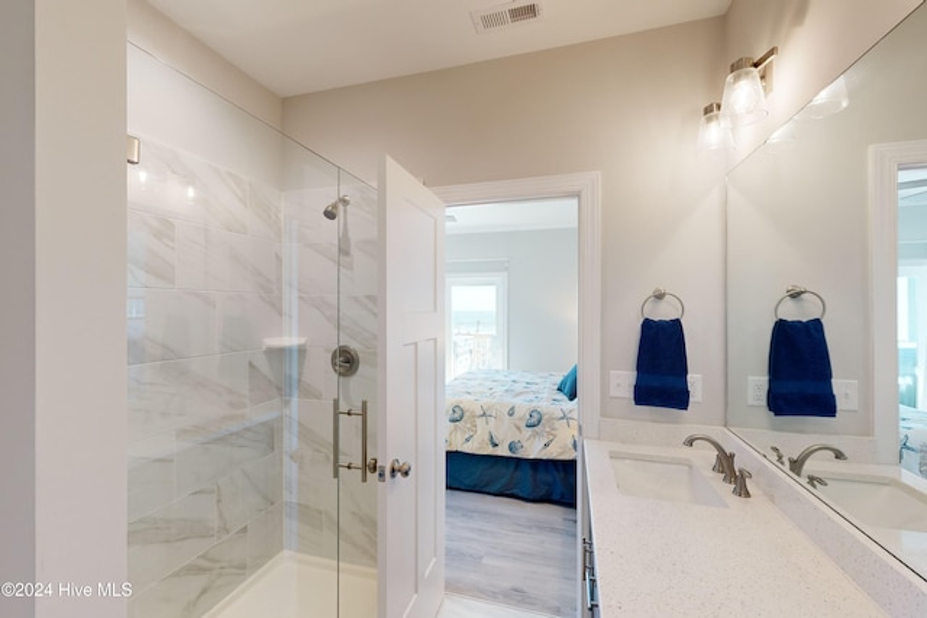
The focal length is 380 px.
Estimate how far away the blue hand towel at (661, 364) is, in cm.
160.2
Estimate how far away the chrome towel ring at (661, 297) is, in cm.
162.9
